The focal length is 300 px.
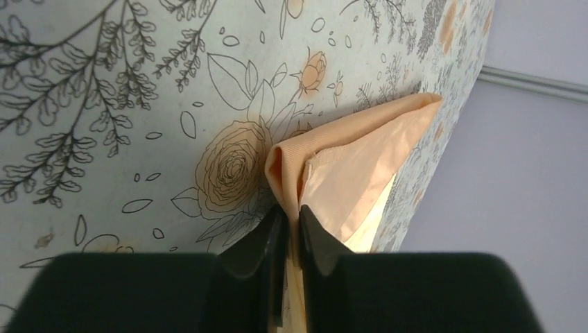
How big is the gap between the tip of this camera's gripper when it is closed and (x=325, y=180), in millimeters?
28

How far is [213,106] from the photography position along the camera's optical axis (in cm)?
9.5

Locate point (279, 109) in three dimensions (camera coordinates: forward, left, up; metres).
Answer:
(0.124, 0.007, 0.025)

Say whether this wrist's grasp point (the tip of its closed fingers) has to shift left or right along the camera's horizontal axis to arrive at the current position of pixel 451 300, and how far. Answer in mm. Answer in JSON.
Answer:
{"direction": "right", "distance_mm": 19}

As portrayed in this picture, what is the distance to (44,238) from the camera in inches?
2.72

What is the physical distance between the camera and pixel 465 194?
75.9cm

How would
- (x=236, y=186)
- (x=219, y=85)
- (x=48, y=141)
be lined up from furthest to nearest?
(x=236, y=186) > (x=219, y=85) > (x=48, y=141)

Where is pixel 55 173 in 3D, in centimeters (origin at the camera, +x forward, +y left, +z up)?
(6.6, 5.4, -0.1)

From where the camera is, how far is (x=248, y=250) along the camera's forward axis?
8.5 cm

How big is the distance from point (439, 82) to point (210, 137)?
1.170 feet

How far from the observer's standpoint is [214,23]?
8.4 cm

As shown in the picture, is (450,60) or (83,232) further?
(450,60)

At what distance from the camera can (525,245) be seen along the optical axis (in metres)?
0.69

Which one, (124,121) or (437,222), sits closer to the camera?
(124,121)

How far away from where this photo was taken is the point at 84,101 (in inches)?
2.56

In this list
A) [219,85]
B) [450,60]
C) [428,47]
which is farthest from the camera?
[450,60]

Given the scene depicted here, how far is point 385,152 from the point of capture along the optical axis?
9.01 inches

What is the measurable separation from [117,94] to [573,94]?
35.87 inches

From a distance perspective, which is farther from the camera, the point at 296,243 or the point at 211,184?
the point at 296,243

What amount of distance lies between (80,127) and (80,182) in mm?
14

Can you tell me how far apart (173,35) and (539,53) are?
30.31 inches

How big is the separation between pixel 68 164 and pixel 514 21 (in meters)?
0.71

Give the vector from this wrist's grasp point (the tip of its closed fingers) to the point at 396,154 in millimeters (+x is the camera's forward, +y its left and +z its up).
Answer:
(99, -86, 31)

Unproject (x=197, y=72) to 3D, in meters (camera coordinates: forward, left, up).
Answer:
(0.086, 0.028, 0.028)

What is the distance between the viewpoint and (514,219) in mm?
707

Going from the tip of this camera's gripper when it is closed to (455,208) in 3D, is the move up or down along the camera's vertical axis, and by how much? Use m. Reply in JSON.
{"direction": "down", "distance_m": 0.081}

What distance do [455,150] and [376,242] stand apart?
47.8 centimetres
